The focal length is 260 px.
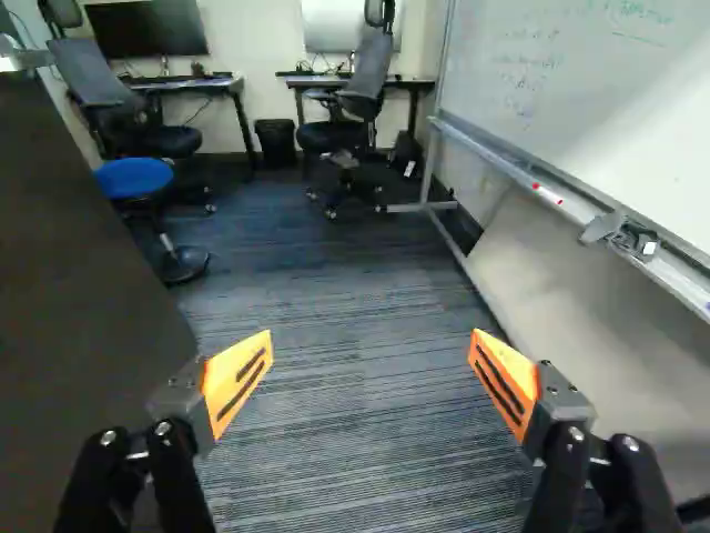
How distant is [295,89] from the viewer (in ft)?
8.010

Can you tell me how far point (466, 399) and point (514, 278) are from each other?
0.586 meters

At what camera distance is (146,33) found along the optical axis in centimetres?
201.3

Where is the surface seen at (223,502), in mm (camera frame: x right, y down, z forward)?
(-417, 663, 774)

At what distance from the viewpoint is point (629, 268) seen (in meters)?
0.752

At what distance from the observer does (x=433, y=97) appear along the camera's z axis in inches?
92.45

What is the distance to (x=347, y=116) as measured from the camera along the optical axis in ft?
6.564

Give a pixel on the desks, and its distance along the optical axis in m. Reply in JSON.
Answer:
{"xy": [395, 81], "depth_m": 2.226}

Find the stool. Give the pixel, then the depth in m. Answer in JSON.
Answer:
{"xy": [133, 178], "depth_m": 1.111}

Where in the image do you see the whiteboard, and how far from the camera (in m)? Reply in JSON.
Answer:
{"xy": [576, 99], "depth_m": 0.723}

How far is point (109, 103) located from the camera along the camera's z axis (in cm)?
133.0

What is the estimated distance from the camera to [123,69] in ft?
7.413

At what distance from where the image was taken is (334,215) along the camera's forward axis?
1979mm

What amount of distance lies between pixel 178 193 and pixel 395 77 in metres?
2.120

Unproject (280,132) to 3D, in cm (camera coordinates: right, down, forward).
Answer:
(-82.2, -141.2, 257.9)

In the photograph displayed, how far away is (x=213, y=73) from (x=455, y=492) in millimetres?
3366

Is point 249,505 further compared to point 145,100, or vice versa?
point 145,100

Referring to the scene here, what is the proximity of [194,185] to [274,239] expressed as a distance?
1.121 meters

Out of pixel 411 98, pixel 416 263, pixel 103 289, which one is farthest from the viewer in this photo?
pixel 411 98

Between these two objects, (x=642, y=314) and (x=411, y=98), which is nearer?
(x=642, y=314)
